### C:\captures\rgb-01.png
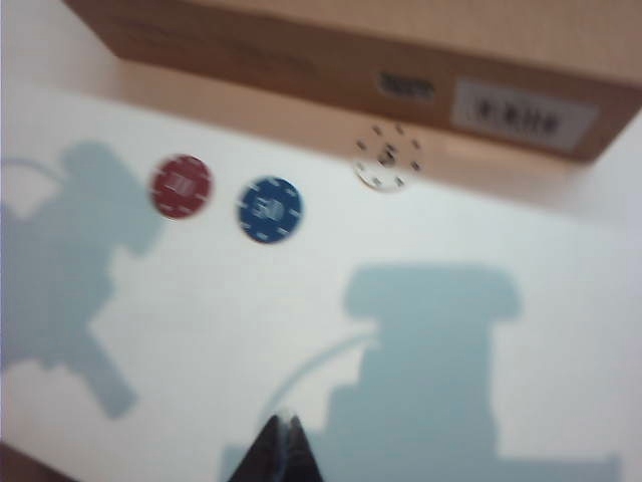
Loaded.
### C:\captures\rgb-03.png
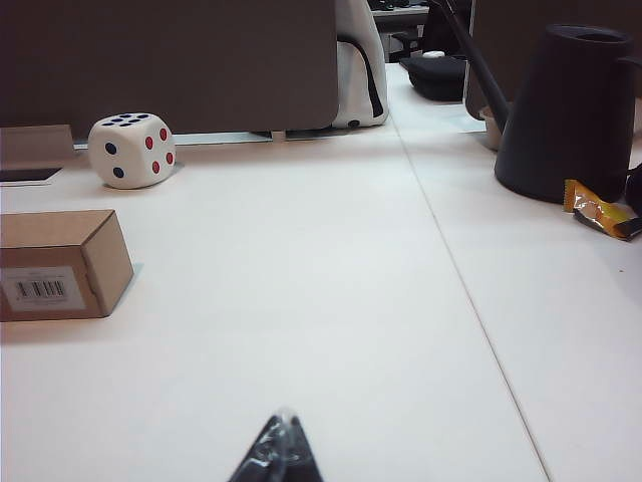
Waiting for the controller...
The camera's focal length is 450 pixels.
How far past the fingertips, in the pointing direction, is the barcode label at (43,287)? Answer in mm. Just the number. 218
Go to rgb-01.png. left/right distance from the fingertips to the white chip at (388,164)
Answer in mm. right 40
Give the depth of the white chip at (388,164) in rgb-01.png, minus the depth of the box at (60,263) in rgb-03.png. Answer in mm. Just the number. -93
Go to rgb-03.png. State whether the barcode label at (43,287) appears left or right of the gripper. left
